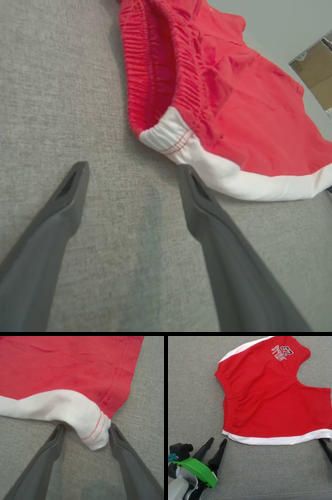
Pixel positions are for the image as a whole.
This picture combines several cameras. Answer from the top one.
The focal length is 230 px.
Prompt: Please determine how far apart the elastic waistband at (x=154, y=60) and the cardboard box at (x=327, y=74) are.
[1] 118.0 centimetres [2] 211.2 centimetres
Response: 1

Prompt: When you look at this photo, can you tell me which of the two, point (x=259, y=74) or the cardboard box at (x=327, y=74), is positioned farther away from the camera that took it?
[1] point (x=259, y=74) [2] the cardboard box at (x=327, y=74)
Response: 2

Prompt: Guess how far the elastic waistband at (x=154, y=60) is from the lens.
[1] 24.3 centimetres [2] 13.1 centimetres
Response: 2

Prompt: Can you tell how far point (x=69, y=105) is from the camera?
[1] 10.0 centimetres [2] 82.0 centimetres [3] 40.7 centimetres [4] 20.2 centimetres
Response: 1

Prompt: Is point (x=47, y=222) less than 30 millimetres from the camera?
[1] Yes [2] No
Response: 2

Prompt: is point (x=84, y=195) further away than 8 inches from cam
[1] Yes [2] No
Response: 2

